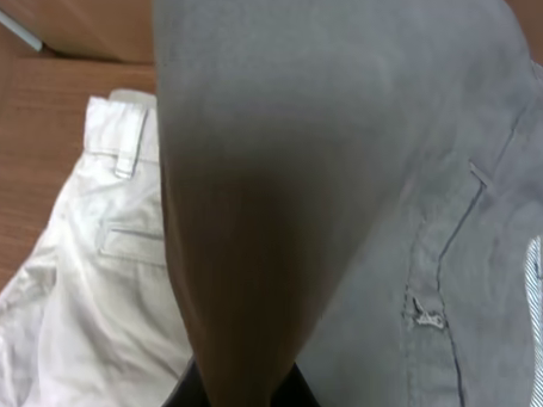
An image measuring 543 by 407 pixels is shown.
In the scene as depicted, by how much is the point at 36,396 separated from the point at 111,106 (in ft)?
0.679

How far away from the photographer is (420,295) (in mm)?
246

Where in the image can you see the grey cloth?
(341, 171)

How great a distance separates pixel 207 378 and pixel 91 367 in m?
0.220

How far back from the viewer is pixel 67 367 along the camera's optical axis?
0.801ft

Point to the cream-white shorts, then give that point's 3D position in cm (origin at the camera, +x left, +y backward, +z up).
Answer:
(90, 303), at (11.9, -24.5, -6.6)

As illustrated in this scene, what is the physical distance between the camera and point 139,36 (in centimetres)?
30.0

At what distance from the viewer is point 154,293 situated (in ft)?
0.798

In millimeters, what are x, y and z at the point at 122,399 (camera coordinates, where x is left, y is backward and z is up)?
(95, -238, -125)

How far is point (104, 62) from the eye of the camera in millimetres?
344

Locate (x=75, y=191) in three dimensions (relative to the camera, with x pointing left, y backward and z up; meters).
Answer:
(0.147, -0.281, 0.009)

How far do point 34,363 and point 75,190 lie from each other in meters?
0.124

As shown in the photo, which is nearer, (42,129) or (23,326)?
(23,326)

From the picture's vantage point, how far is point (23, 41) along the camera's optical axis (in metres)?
0.355

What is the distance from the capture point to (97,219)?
0.263m

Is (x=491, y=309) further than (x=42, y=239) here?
No

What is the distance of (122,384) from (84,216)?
11.7cm

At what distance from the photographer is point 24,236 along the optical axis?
0.305m

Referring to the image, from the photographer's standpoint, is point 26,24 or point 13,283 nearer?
point 13,283
